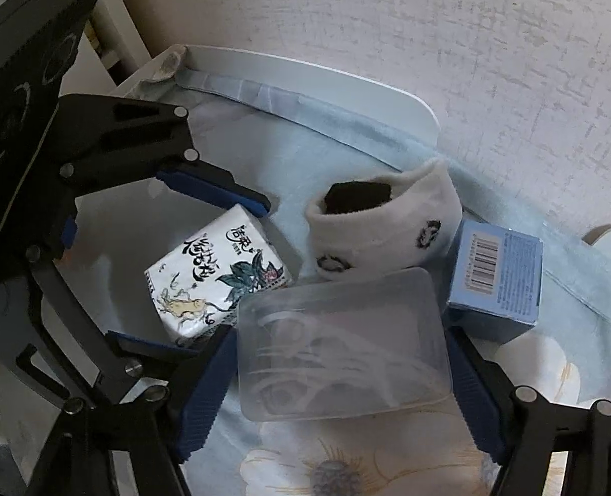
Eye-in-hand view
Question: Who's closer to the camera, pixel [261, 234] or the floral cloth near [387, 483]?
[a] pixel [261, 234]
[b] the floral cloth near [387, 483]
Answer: [b]

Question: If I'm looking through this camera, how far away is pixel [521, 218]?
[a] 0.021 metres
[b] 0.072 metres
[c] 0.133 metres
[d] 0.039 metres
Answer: [c]

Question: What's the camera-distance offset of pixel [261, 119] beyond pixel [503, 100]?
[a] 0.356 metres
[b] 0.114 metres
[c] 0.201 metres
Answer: [b]

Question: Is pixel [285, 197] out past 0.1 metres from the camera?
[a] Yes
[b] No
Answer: [a]

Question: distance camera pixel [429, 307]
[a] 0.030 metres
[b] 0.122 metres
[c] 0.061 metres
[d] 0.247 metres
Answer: [b]

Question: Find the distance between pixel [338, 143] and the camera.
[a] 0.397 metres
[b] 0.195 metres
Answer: [b]

